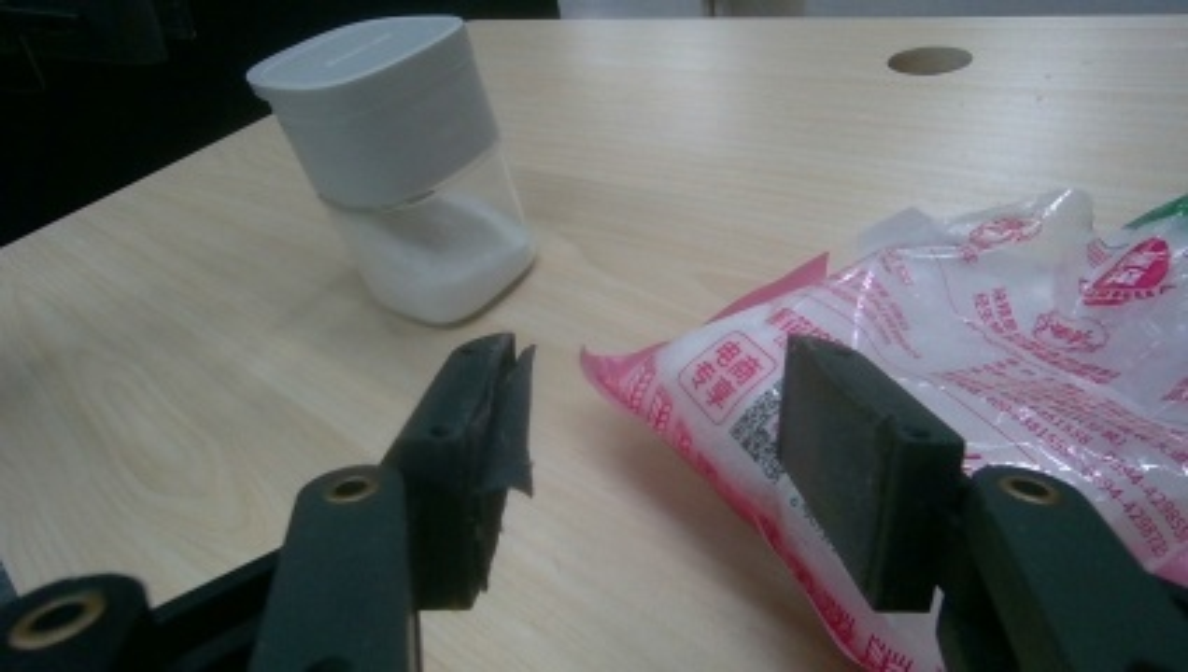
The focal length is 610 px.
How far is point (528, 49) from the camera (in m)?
0.578
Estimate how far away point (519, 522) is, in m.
0.198
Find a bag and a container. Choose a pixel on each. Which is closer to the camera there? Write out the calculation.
Bag: at (1010, 323), depth ≈ 17.4 cm
Container: at (399, 155), depth ≈ 22.8 cm
Compare the depths: 17.4 < 22.8
Answer: bag
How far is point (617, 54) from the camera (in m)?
0.519
